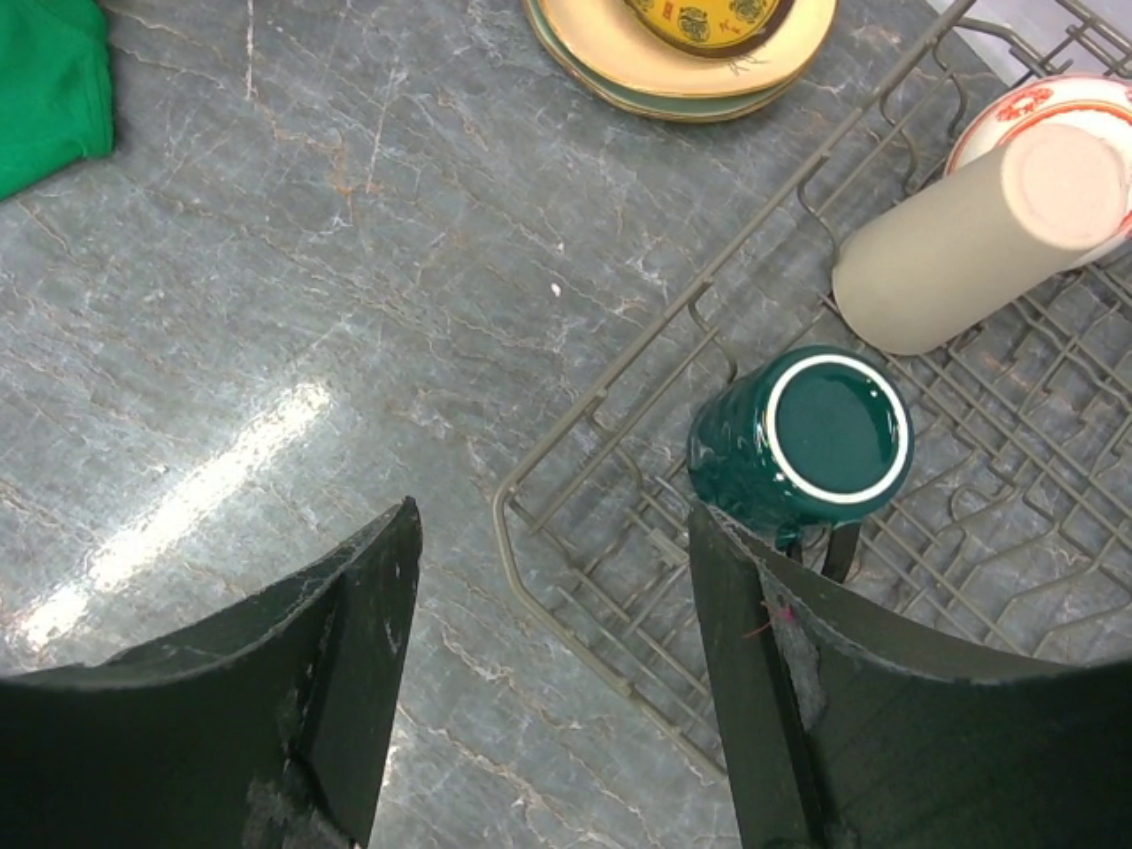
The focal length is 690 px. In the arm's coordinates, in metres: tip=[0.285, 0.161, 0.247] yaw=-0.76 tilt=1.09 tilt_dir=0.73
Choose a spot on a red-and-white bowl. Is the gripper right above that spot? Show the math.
Red-and-white bowl: at (1086, 101)
Spot straight below the gripper: (497, 558)
Gap right in the picture ≈ 0.307 m
Gap up in the picture ≈ 0.236 m
Picture right, in the arm's axes = (cos(yaw), sin(yaw)) = (cos(-0.76), sin(-0.76)) = (0.725, -0.689)
Picture up, in the arm's axes = (-sin(yaw), cos(yaw)) = (0.689, 0.725)
Move = gap right * picture right + gap up * picture up = 0.307 * (0.725, -0.689) + 0.236 * (0.689, 0.725) = (0.385, -0.040) m
New position = tip + move = (0.285, 0.161) + (0.385, -0.040) = (0.670, 0.121) m
Length of the move = sqrt(0.385^2 + (-0.040)^2) = 0.387 m
Lined up (within 0.02 m)? 0.387 >= 0.02, so no
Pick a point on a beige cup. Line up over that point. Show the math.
Beige cup: at (1016, 216)
Spot straight below the gripper: (497, 558)
Gap right in the picture ≈ 0.216 m
Gap up in the picture ≈ 0.140 m
Picture right, in the arm's axes = (cos(yaw), sin(yaw)) = (cos(-0.76), sin(-0.76)) = (0.725, -0.689)
Picture up, in the arm's axes = (-sin(yaw), cos(yaw)) = (0.689, 0.725)
Move = gap right * picture right + gap up * picture up = 0.216 * (0.725, -0.689) + 0.140 * (0.689, 0.725) = (0.253, -0.047) m
New position = tip + move = (0.285, 0.161) + (0.253, -0.047) = (0.538, 0.114) m
Length of the move = sqrt(0.253^2 + (-0.047)^2) = 0.257 m
Already lined up (within 0.02 m)? 0.257 >= 0.02, so no
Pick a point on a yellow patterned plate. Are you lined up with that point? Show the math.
Yellow patterned plate: at (701, 110)
Spot straight below the gripper: (497, 558)
Gap right in the picture ≈ 0.116 m
Gap up in the picture ≈ 0.260 m
Picture right, in the arm's axes = (cos(yaw), sin(yaw)) = (cos(-0.76), sin(-0.76)) = (0.725, -0.689)
Picture up, in the arm's axes = (-sin(yaw), cos(yaw)) = (0.689, 0.725)
Move = gap right * picture right + gap up * picture up = 0.116 * (0.725, -0.689) + 0.260 * (0.689, 0.725) = (0.263, 0.109) m
New position = tip + move = (0.285, 0.161) + (0.263, 0.109) = (0.548, 0.270) m
Length of the move = sqrt(0.263^2 + 0.109^2) = 0.285 m
Lined up (within 0.02 m)? 0.285 >= 0.02, so no
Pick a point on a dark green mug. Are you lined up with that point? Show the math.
Dark green mug: at (800, 446)
Spot straight below the gripper: (497, 558)
Gap right in the picture ≈ 0.128 m
Gap up in the picture ≈ 0.045 m
Picture right, in the arm's axes = (cos(yaw), sin(yaw)) = (cos(-0.76), sin(-0.76)) = (0.725, -0.689)
Picture up, in the arm's axes = (-sin(yaw), cos(yaw)) = (0.689, 0.725)
Move = gap right * picture right + gap up * picture up = 0.128 * (0.725, -0.689) + 0.045 * (0.689, 0.725) = (0.124, -0.056) m
New position = tip + move = (0.285, 0.161) + (0.124, -0.056) = (0.409, 0.105) m
Length of the move = sqrt(0.124^2 + (-0.056)^2) = 0.136 m
Lined up (within 0.02 m)? 0.136 >= 0.02, so no
